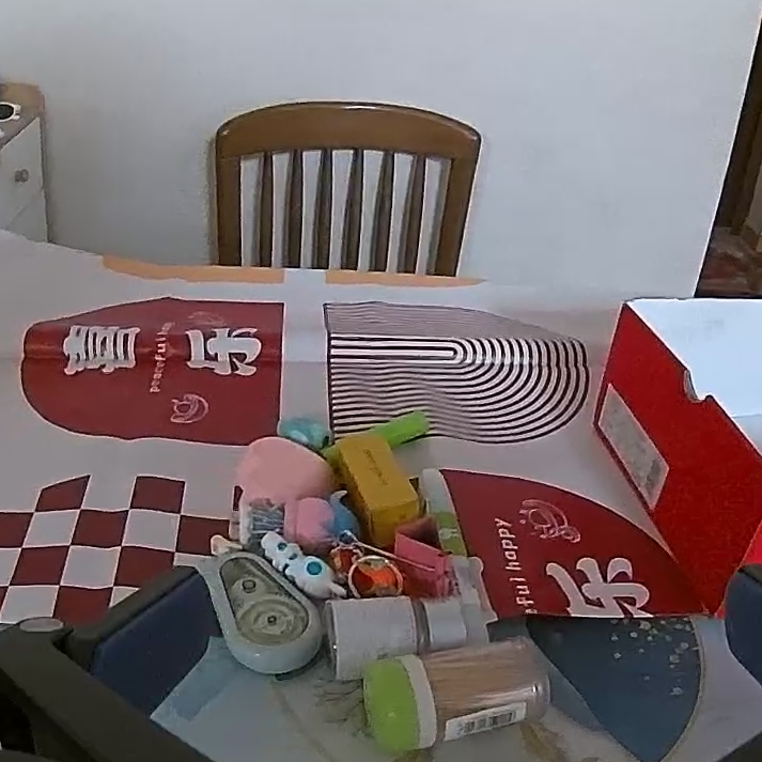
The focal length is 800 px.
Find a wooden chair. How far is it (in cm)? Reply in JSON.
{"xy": [347, 189], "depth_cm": 139.3}
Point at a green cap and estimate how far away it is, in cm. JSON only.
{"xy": [392, 705], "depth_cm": 34.2}
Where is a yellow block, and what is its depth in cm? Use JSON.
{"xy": [377, 488], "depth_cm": 48.0}
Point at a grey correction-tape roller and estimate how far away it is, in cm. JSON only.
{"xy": [262, 617], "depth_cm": 40.1}
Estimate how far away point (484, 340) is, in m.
0.69
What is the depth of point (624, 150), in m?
1.46
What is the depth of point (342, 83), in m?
1.30
